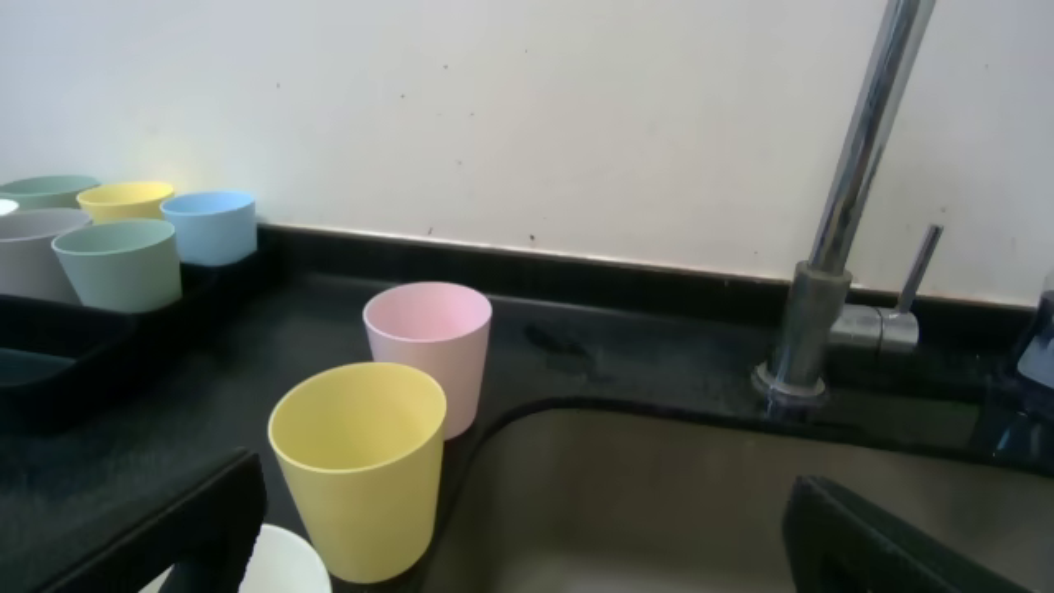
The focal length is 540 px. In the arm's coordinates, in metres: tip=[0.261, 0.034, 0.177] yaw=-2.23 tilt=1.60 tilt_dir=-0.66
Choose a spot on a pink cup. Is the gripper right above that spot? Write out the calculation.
Pink cup: at (425, 318)
Spot straight below the gripper: below the image
Offset right in the image ≈ -0.068 m
Offset up in the image ≈ 0.237 m
Image right, in the arm's axes = (cos(yaw), sin(yaw)) = (cos(-2.23), sin(-2.23)) = (-0.612, -0.790)
Image up, in the arm's axes = (-sin(yaw), cos(yaw)) = (0.790, -0.612)
Move = offset right × image right + offset up × image up = -0.068 × (-0.612, -0.790) + 0.237 × (0.790, -0.612) = (0.229, -0.091) m
Target = tip + move = (0.261, 0.034) + (0.229, -0.091) = (0.490, -0.057) m
Distance to move = √(0.229² + (-0.091)²) = 0.246 m
Lined up (within 0.02 m)? 0.246 ≥ 0.02, so no
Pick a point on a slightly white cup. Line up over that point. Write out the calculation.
Slightly white cup: at (287, 569)
Spot straight below the gripper: below the image
Offset right in the image ≈ -0.112 m
Offset up in the image ≈ 0.092 m
Image right, in the arm's axes = (cos(yaw), sin(yaw)) = (cos(-2.23), sin(-2.23)) = (-0.612, -0.790)
Image up, in the arm's axes = (-sin(yaw), cos(yaw)) = (0.790, -0.612)
Move = offset right × image right + offset up × image up = -0.112 × (-0.612, -0.790) + 0.092 × (0.790, -0.612) = (0.141, 0.032) m
Target = tip + move = (0.261, 0.034) + (0.141, 0.032) = (0.402, 0.066) m
Distance to move = √(0.141² + 0.032²) = 0.145 m
Lined up before the move (within 0.02 m)? 0.145 ≥ 0.02, so no
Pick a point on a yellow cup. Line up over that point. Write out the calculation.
Yellow cup: at (356, 420)
Spot straight below the gripper: below the image
Offset right in the image ≈ -0.087 m
Offset up in the image ≈ 0.141 m
Image right, in the arm's axes = (cos(yaw), sin(yaw)) = (cos(-2.23), sin(-2.23)) = (-0.612, -0.790)
Image up, in the arm's axes = (-sin(yaw), cos(yaw)) = (0.790, -0.612)
Move = offset right × image right + offset up × image up = -0.087 × (-0.612, -0.790) + 0.141 × (0.790, -0.612) = (0.165, -0.018) m
Target = tip + move = (0.261, 0.034) + (0.165, -0.018) = (0.426, 0.016) m
Distance to move = √(0.165² + (-0.018)²) = 0.166 m
Lined up before the move (within 0.02 m)? 0.166 ≥ 0.02, so no
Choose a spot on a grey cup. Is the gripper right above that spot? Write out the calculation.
Grey cup: at (119, 257)
Spot straight below the gripper: below the image
Offset right in the image ≈ -0.288 m
Offset up in the image ≈ 0.268 m
Image right, in the arm's axes = (cos(yaw), sin(yaw)) = (cos(-2.23), sin(-2.23)) = (-0.612, -0.790)
Image up, in the arm's axes = (-sin(yaw), cos(yaw)) = (0.790, -0.612)
Move = offset right × image right + offset up × image up = -0.288 × (-0.612, -0.790) + 0.268 × (0.790, -0.612) = (0.388, 0.064) m
Target = tip + move = (0.261, 0.034) + (0.388, 0.064) = (0.649, 0.098) m
Distance to move = √(0.388² + 0.064²) = 0.393 m
Lined up (within 0.02 m)? 0.393 ≥ 0.02, so no
